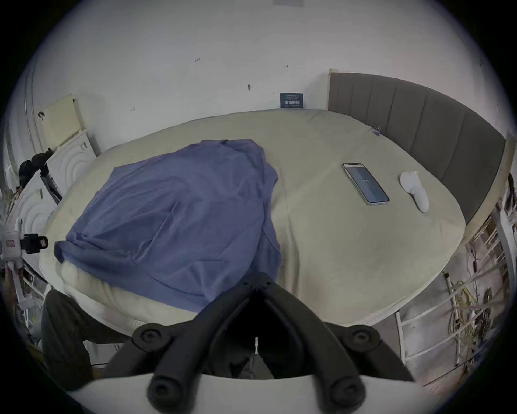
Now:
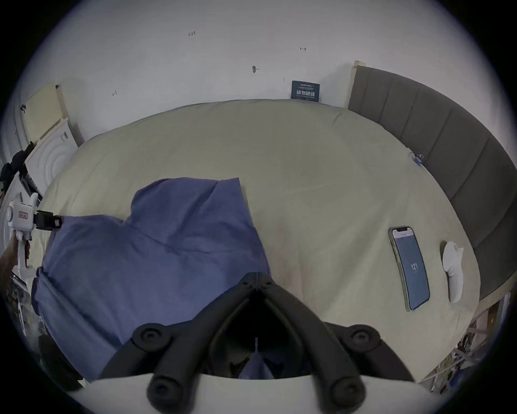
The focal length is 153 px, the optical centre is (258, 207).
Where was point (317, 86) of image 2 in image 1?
[301, 95]
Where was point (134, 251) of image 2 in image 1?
[184, 180]
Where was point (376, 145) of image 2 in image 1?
[341, 128]
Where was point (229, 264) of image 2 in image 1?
[243, 173]
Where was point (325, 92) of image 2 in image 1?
[308, 99]
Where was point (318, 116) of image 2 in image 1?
[299, 116]
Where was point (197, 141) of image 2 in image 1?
[214, 137]
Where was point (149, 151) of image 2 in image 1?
[179, 145]
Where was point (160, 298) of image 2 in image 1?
[202, 195]
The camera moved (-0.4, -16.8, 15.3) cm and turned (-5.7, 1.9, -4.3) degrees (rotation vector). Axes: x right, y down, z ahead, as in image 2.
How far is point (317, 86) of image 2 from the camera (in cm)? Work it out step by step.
In image 1: (301, 95)
Lens distortion: too large to triangulate
Estimated depth ≈ 69.3 cm
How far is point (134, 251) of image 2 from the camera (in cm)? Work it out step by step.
In image 1: (184, 180)
Lens distortion: too large to triangulate
Estimated depth ≈ 16.1 cm
